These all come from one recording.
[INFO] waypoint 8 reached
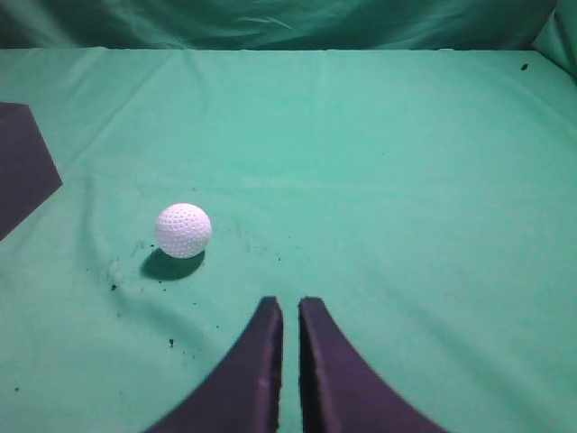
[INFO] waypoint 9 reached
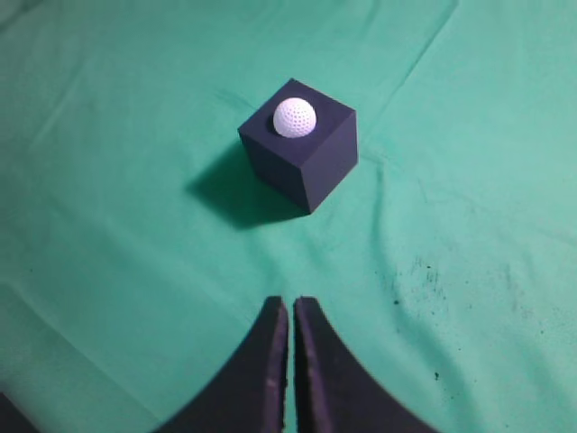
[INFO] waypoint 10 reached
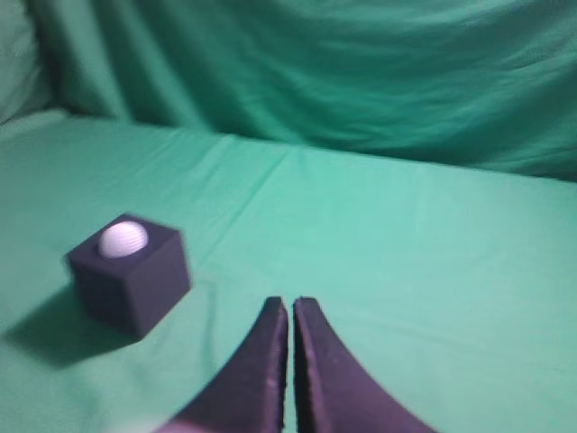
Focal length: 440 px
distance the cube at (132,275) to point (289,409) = 0.183 m.
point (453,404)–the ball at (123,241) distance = 0.331 m.
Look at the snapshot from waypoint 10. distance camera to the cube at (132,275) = 0.406 m.
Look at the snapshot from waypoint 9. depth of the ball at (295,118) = 0.403 m.
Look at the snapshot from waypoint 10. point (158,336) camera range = 0.445 m.
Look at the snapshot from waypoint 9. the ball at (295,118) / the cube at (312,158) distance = 0.041 m.
